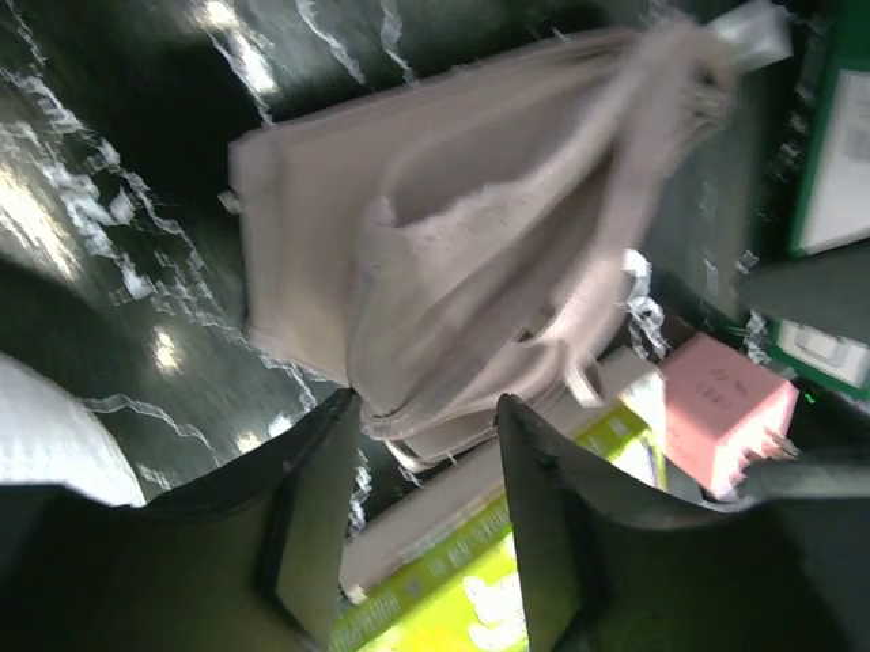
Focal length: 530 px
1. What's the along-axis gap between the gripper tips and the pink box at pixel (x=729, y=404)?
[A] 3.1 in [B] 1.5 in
A
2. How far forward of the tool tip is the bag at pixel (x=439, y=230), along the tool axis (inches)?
0.6 in
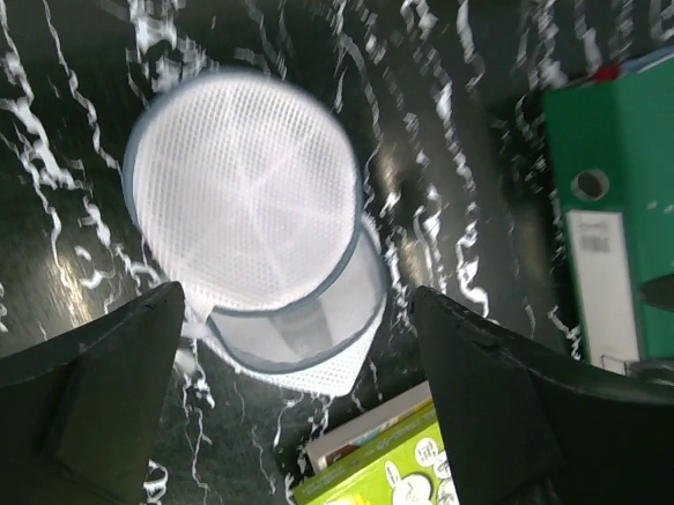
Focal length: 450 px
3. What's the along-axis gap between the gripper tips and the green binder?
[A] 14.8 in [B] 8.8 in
B
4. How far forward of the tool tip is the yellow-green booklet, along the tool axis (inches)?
0.4 in
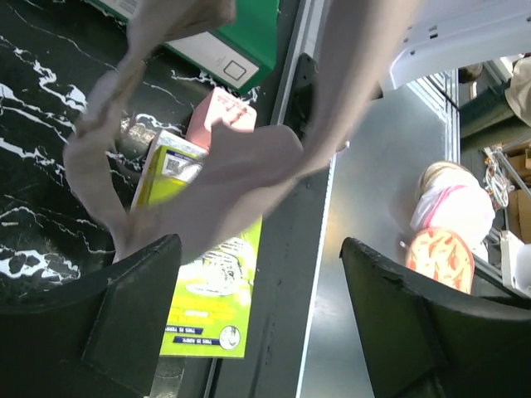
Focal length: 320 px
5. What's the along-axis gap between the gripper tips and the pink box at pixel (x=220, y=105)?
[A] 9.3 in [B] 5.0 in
A
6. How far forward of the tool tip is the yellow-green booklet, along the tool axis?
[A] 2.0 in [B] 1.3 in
A
